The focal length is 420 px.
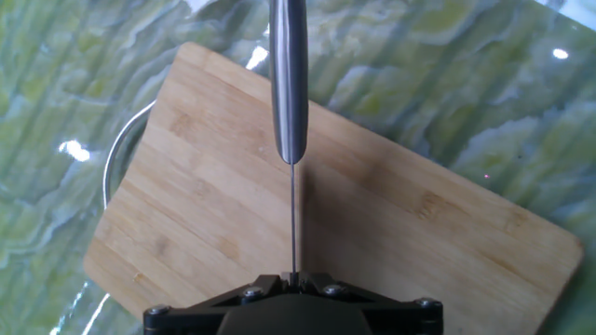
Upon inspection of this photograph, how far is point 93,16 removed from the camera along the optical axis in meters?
0.41

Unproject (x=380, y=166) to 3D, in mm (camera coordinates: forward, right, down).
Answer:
(293, 55, 2)

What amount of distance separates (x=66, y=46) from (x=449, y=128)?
369 mm

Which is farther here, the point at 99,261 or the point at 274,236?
the point at 99,261

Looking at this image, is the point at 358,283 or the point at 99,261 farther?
the point at 99,261

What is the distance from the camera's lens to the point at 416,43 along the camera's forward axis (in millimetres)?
304

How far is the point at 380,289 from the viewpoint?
0.948ft

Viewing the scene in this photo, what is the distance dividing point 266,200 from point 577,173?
0.685ft

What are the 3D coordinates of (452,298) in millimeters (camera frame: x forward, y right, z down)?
(274, 98, 87)

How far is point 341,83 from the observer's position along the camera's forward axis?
1.055ft

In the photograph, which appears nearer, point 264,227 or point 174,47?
point 264,227

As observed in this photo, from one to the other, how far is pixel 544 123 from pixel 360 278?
0.16 metres

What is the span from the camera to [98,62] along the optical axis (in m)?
0.41

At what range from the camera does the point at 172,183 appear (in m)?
0.35

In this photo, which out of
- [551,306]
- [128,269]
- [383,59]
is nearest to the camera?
[551,306]

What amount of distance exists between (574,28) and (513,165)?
0.311ft

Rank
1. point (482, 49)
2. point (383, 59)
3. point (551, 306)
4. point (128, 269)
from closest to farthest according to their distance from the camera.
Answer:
point (551, 306) < point (482, 49) < point (383, 59) < point (128, 269)

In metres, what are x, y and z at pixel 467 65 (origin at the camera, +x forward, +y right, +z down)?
(0.291, 0.115, -0.068)

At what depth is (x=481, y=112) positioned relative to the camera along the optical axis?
0.29 meters

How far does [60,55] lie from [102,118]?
0.09m

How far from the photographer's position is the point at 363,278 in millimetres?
293

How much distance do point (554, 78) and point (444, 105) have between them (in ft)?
0.22

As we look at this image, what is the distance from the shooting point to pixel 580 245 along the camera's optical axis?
251mm
